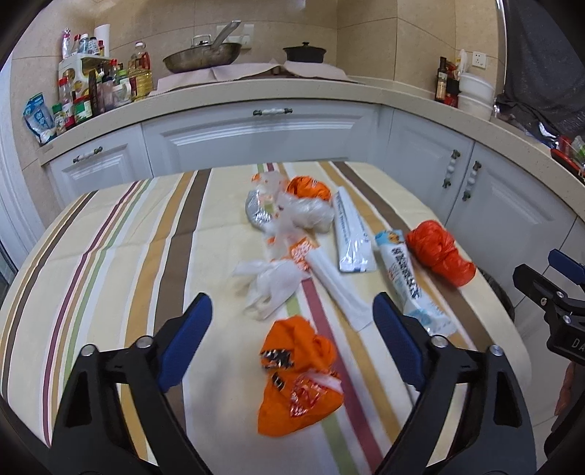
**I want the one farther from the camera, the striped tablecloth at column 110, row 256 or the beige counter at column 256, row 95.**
The beige counter, by depth.

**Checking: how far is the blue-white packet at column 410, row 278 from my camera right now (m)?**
The blue-white packet at column 410, row 278 sits about 0.178 metres away.

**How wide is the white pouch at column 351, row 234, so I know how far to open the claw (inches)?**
Approximately 1.4 inches.

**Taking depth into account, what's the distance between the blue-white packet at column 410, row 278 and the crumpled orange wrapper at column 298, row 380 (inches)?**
It comes to 5.1 inches.

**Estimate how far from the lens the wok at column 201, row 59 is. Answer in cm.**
Roughly 54.3 centimetres from the viewpoint.

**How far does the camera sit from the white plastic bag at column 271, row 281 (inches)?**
6.9 inches or so.

